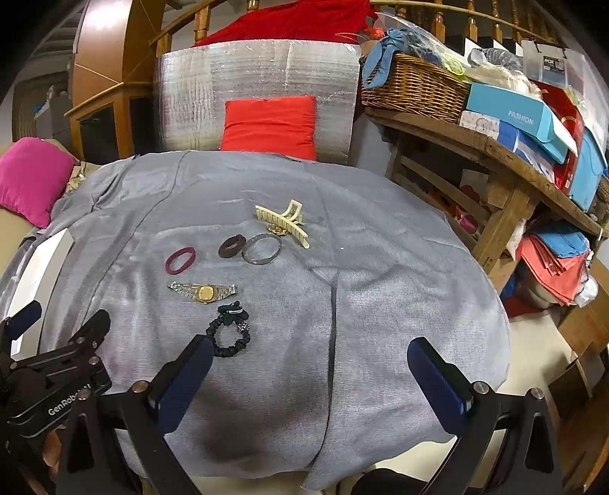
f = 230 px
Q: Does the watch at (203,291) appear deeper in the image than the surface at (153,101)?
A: No
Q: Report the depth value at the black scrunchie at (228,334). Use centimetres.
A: 24.4 centimetres
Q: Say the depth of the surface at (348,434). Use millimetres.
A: 176 millimetres
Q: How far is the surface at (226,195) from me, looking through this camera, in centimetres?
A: 52.7 centimetres
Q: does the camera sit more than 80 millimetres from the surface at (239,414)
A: Yes
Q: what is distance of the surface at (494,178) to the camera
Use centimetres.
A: 39.3 centimetres
